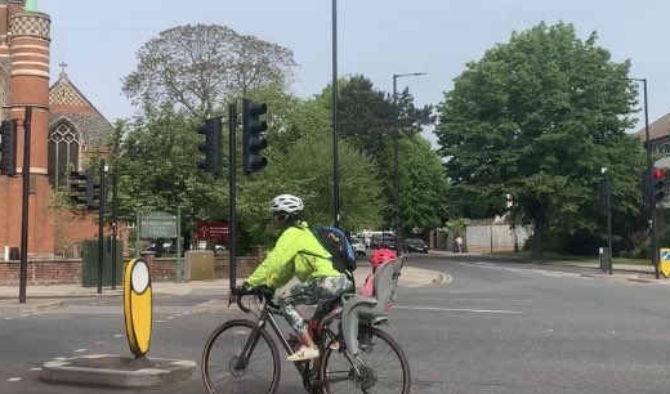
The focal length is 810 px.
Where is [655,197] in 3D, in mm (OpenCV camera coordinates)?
(11025, 14, 28350)

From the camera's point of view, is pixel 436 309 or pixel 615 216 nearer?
pixel 436 309

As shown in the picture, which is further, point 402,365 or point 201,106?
point 201,106

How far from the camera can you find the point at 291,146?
45939 mm

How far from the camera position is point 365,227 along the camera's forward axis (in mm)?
48438

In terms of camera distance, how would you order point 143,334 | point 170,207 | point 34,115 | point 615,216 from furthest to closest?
point 615,216
point 34,115
point 170,207
point 143,334

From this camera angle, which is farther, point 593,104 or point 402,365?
point 593,104

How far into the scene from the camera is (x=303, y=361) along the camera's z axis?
6413 mm

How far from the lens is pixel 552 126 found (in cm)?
4994

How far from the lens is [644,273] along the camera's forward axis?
35147mm

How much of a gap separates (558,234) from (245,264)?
33276 millimetres

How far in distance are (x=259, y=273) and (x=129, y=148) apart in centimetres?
3332

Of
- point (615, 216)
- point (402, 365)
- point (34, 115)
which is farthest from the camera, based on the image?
point (615, 216)

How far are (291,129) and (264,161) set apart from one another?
34068 mm

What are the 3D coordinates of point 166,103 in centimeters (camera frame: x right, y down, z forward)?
(-1026, -570, 4875)

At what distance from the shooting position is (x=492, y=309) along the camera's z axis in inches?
660

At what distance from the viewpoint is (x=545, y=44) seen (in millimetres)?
52066

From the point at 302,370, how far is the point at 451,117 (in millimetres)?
48507

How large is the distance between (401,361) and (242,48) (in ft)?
165

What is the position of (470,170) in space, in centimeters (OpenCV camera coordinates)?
(884, -173, 5298)

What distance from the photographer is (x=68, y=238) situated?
52.3 metres

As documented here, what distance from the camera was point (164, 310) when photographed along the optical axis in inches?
673

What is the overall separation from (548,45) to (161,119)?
26.6 meters
